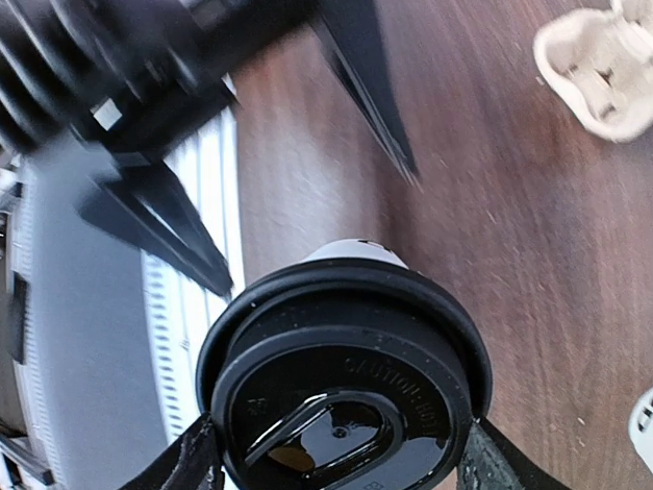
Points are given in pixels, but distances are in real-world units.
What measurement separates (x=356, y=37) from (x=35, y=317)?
2.062ft

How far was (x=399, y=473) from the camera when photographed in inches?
3.24

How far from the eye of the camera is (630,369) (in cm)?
19.6

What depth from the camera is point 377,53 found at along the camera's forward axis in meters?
0.105

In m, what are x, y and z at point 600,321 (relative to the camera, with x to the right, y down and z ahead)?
(0.210, 0.059, 0.210)

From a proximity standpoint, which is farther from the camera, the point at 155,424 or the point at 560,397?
the point at 155,424

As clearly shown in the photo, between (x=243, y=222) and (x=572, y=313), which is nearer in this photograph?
(x=572, y=313)

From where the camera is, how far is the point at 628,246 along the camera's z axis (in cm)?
20.6

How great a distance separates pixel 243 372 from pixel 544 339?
0.239m

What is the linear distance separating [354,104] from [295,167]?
0.249 ft

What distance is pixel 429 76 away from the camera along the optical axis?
10.68 inches

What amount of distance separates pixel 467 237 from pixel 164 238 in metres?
0.209

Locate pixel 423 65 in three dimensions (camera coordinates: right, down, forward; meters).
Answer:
(0.084, -0.157, 0.274)

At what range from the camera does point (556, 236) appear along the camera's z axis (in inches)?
9.01

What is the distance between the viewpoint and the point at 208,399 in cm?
9.4

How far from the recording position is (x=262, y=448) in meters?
0.082

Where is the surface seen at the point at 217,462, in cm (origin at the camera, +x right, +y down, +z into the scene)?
(-2.9, 5.7, 7.8)

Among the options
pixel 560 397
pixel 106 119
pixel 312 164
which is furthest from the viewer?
pixel 312 164

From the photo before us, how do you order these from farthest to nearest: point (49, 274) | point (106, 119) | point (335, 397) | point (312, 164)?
point (49, 274), point (312, 164), point (106, 119), point (335, 397)

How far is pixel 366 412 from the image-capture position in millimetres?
80

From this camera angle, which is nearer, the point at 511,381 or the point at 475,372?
the point at 475,372

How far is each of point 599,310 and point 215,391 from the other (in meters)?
0.271

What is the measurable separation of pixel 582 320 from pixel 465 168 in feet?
0.497
